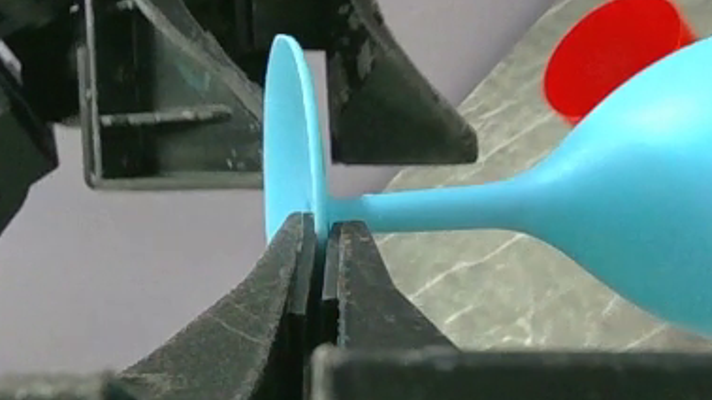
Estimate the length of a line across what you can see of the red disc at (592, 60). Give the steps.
Physical span: about 8.2 cm
Opposite edges: (544, 94), (674, 4)
Apparent span = sqrt((674 - 544)^2 + (94 - 4)^2) = 158 px
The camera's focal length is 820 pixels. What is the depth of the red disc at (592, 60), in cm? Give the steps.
Depth = focal length * physical span / apparent span = 820 * 8.2 / 158 = 42.6 cm
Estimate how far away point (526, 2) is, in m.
0.80
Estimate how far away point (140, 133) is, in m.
0.28
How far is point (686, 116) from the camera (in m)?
0.15
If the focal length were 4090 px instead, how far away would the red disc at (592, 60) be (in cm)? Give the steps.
Depth = focal length * physical span / apparent span = 4090 * 8.2 / 158 = 212.3 cm
